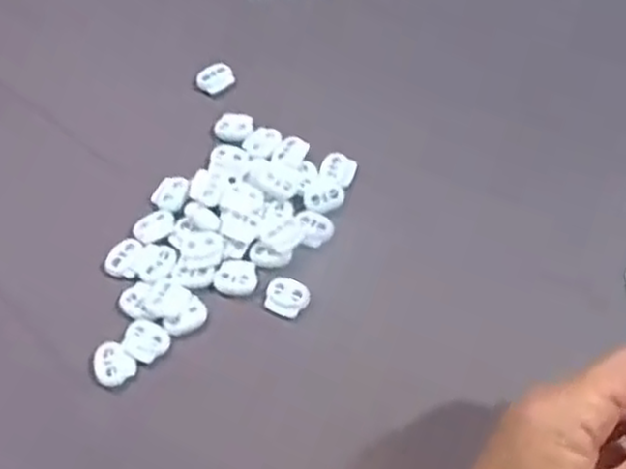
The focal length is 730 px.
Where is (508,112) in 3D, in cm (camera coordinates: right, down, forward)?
(19.0, -11.9, 69.6)

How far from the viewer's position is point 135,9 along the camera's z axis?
729 mm

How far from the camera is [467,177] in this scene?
27.65 inches

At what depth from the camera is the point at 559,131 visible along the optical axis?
2.299 feet

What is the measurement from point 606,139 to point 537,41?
0.119 meters

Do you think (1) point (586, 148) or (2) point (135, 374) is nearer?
(2) point (135, 374)

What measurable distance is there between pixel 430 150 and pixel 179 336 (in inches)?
15.22

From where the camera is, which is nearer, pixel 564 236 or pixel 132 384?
pixel 132 384

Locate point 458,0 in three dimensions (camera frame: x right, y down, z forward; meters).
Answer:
(0.134, -0.215, 0.663)

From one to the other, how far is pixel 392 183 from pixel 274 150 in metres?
0.275

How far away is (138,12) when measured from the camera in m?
0.732

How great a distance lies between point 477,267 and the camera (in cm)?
71.2

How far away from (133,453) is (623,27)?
57.8 centimetres

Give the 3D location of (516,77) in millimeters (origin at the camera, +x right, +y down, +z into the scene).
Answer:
(196, -152, 691)

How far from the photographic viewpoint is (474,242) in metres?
0.710

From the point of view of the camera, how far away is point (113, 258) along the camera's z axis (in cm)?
39.8

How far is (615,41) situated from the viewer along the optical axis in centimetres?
67.8

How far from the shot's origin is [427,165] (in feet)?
2.266

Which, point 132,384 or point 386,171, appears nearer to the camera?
point 132,384

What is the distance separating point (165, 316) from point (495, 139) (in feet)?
1.421
